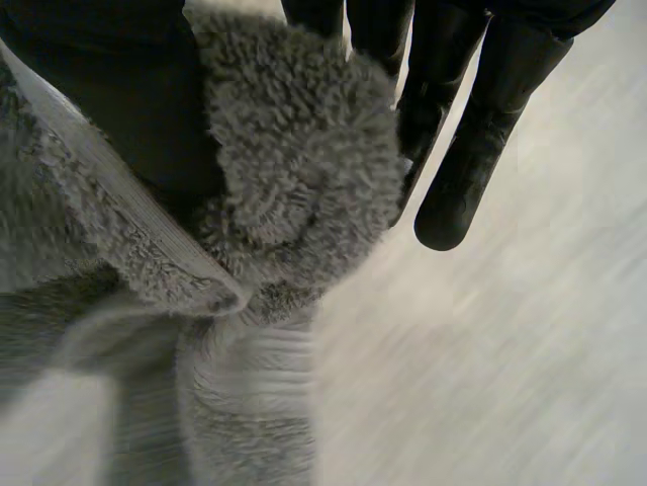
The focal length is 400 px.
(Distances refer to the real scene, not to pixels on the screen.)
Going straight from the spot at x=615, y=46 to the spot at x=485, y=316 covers 65.2 centimeters.
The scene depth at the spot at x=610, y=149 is 69.6 centimeters.
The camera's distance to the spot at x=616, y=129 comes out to 71.4 centimeters.
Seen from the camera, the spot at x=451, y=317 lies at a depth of 56.7 centimeters.
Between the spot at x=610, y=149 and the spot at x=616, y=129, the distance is 5.0 centimeters.
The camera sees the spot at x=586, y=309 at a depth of 58.4 centimeters.
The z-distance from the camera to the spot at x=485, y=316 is 57.1 centimeters.
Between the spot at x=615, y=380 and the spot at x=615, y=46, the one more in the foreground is the spot at x=615, y=380.
